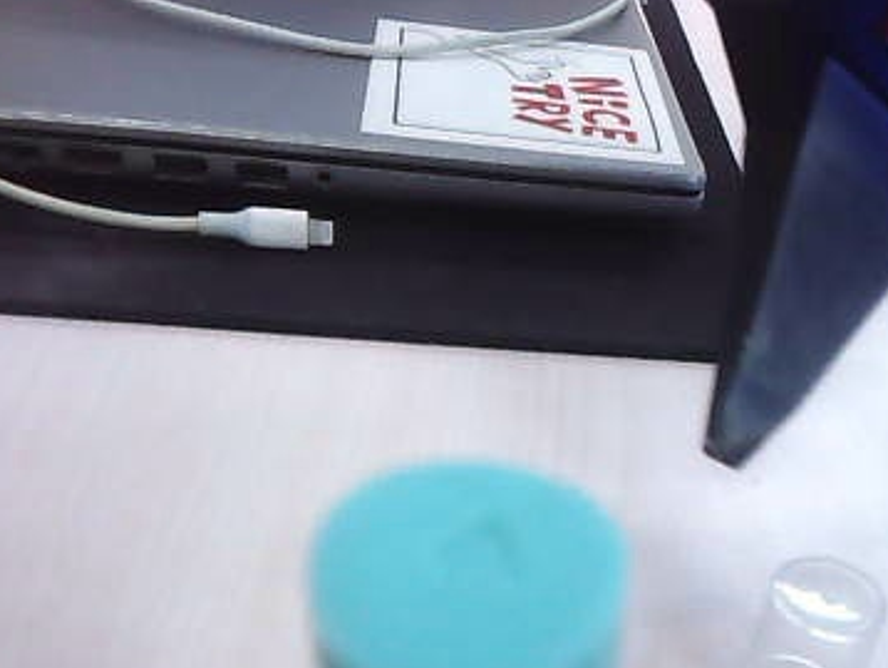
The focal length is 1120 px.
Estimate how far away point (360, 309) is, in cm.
27.1
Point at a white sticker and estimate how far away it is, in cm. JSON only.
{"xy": [549, 98], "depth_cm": 33.5}
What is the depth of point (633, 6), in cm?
41.4
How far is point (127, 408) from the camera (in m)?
0.234
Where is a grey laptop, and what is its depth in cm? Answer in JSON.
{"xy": [26, 68], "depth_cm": 30.0}
